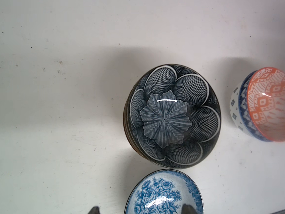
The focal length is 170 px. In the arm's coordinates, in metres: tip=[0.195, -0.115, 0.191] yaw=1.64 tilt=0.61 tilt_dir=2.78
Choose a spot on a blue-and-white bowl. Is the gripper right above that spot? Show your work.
Blue-and-white bowl: at (237, 104)
Where the gripper would land: (113, 162)
Offset right in the picture ≈ 0.199 m
Offset up in the picture ≈ 0.086 m
Picture right, in the arm's axes = (cos(yaw), sin(yaw)) = (cos(1.64), sin(1.64)) = (-0.069, 0.998)
Picture up, in the arm's axes = (-sin(yaw), cos(yaw)) = (-0.998, -0.069)
Move = offset right × picture right + offset up × picture up = 0.199 × (-0.069, 0.998) + 0.086 × (-0.998, -0.069) = (-0.100, 0.193) m
Target = tip + move = (0.195, -0.115) + (-0.100, 0.193) = (0.095, 0.078) m
Distance to move = √((-0.100)² + 0.193²) = 0.217 m
Lined up (within 0.02 m)? 0.217 ≥ 0.02, so no
